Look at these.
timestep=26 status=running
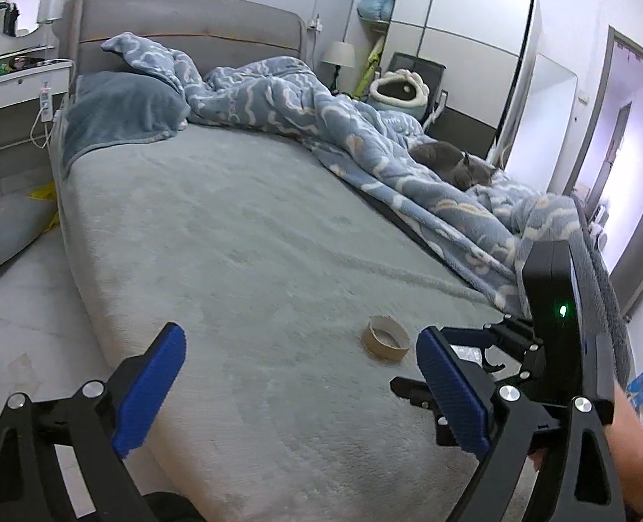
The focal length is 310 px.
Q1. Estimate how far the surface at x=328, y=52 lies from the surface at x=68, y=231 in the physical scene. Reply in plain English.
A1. It's about 224 centimeters.

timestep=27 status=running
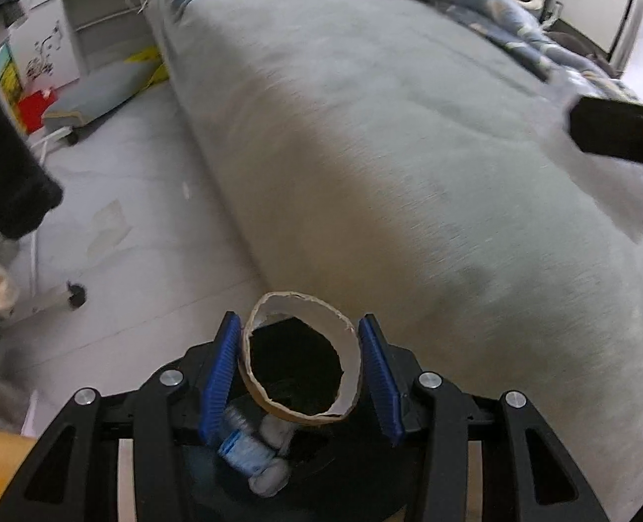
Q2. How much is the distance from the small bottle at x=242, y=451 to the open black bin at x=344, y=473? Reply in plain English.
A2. About 17 centimeters apart.

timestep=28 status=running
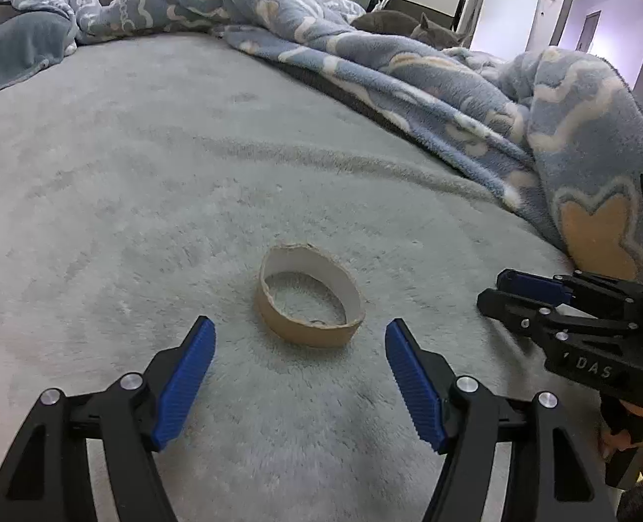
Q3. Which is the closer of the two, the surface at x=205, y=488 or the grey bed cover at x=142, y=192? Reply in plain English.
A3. The surface at x=205, y=488 is in front.

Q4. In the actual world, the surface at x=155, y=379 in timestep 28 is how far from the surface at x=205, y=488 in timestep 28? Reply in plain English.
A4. Somewhere around 6 centimeters.

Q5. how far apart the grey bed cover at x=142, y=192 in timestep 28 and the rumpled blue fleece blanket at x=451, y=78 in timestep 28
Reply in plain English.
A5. That's roughly 35 centimeters.

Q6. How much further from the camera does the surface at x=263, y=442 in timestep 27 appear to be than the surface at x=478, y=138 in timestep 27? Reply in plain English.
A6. My estimate is 20 centimeters.

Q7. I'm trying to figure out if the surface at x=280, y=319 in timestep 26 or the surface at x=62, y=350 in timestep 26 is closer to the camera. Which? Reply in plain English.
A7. That would be the surface at x=280, y=319 in timestep 26.

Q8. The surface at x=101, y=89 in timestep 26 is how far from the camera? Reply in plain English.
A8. 64 centimeters, roughly.

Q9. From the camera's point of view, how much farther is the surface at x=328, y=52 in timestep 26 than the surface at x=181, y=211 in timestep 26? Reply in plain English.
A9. The surface at x=328, y=52 in timestep 26 is 155 centimeters farther back.

